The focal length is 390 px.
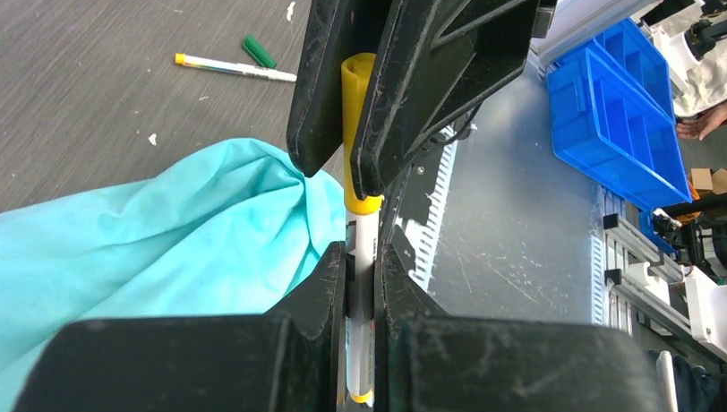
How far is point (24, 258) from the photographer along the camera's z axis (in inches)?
9.71

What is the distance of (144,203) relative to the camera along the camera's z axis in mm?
291

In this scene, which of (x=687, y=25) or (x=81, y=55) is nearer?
(x=81, y=55)

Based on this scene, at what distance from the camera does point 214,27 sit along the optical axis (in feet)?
1.300

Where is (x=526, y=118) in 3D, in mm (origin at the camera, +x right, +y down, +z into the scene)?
(289, -154, 682)

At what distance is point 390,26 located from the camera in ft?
0.277

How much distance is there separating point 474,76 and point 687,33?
1.429 m

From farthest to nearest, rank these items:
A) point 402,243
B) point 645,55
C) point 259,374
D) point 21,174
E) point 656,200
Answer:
point 645,55 > point 656,200 > point 402,243 > point 21,174 > point 259,374

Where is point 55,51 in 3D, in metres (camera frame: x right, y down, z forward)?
(-0.251, -0.125, 0.310)

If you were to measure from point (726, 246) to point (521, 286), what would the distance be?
372.7 cm

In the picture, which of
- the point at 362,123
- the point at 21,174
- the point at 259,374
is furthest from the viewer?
the point at 21,174

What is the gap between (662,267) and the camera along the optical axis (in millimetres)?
772

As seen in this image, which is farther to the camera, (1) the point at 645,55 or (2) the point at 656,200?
(1) the point at 645,55

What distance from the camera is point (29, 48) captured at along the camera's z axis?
30.1 centimetres

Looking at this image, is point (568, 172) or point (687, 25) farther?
point (687, 25)

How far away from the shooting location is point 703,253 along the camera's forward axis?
3.115 meters

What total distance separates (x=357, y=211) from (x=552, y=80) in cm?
77.7

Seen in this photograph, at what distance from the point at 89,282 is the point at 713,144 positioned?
5.527m

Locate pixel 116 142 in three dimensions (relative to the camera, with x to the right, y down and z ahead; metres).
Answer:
(-0.204, -0.052, 0.316)

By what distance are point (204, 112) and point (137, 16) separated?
0.348 ft

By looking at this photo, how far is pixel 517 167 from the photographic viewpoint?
62.2 cm

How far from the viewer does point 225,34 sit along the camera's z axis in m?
0.401

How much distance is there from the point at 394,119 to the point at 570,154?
2.323 feet
